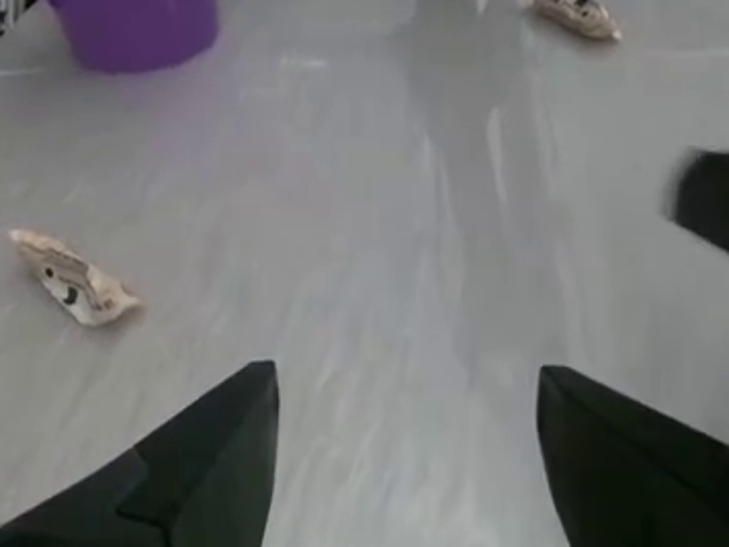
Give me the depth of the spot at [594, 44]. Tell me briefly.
The camera sees the spot at [594, 44] at a depth of 458 millimetres.
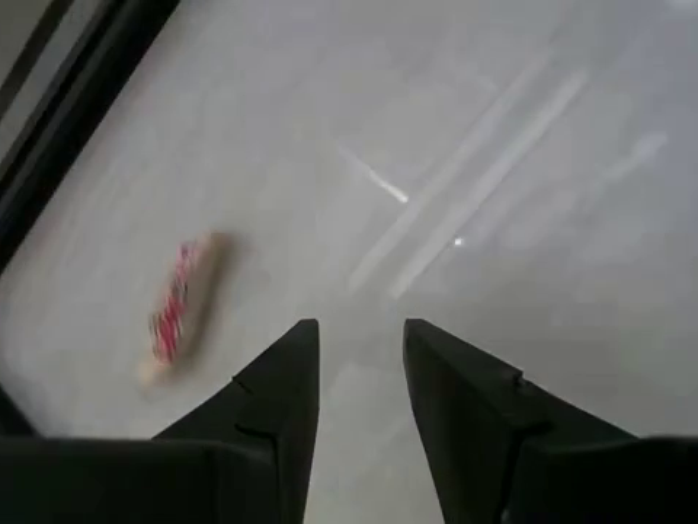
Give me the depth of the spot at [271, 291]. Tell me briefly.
The camera sees the spot at [271, 291] at a depth of 210 millimetres.
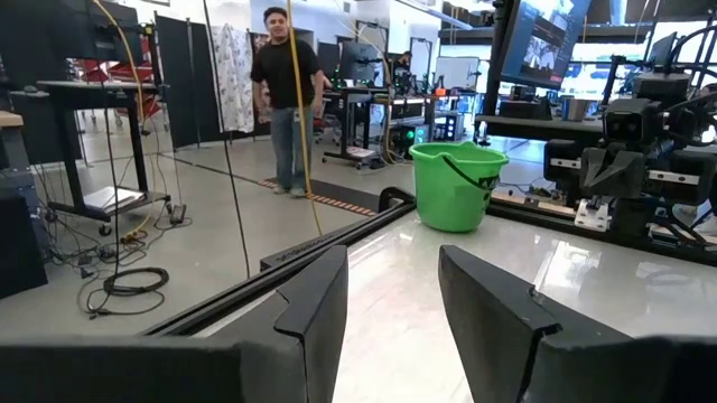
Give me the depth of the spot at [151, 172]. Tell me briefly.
The camera sees the spot at [151, 172] at a depth of 3516 millimetres.
